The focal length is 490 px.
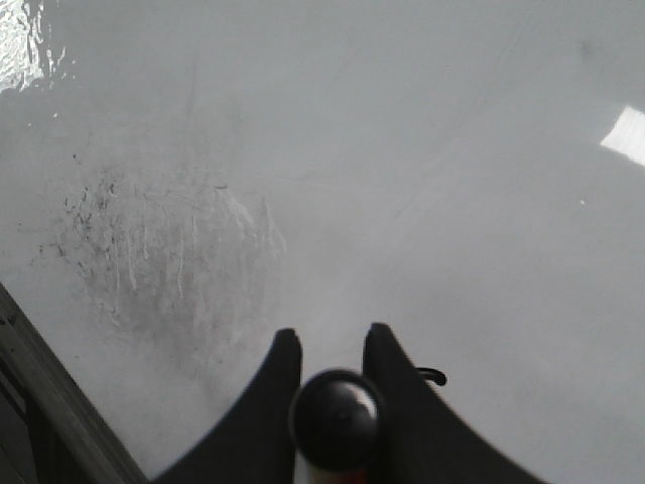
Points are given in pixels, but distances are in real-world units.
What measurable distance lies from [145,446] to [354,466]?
18.5 centimetres

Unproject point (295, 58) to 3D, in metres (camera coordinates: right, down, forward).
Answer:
(-0.016, -0.087, 0.250)

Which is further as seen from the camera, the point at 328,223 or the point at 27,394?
the point at 27,394

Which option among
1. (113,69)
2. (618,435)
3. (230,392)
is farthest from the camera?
(113,69)

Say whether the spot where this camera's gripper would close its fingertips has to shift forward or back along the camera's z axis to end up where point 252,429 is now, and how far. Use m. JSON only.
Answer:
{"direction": "back", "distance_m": 0.044}

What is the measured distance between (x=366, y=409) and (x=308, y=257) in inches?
5.71

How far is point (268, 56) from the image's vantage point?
256 mm

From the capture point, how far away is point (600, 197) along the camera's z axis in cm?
18.7

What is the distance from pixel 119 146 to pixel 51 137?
0.052 metres

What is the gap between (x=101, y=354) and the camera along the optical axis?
246mm

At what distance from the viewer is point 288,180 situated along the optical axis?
0.769ft

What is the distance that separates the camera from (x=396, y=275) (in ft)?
0.675

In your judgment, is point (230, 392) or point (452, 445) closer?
point (452, 445)

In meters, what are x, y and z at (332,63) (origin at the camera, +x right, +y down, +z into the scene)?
(0.003, -0.082, 0.242)

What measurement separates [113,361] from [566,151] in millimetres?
225

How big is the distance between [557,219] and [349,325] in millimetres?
92

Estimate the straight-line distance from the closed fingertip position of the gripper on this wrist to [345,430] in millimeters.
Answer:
41

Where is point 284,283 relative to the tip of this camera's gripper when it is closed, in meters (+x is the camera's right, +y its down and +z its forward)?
(-0.020, -0.008, 0.105)

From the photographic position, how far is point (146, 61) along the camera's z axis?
28.5 cm

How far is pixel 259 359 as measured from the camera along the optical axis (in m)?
0.218

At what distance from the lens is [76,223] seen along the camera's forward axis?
10.76 inches

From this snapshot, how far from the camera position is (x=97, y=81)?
0.967 ft

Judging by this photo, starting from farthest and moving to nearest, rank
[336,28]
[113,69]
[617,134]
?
[113,69] > [336,28] > [617,134]

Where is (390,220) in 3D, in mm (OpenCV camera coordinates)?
(28, -5, 212)

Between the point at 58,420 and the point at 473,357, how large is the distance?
19.5cm

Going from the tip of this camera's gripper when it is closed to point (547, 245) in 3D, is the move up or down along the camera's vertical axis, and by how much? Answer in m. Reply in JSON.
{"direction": "up", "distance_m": 0.027}
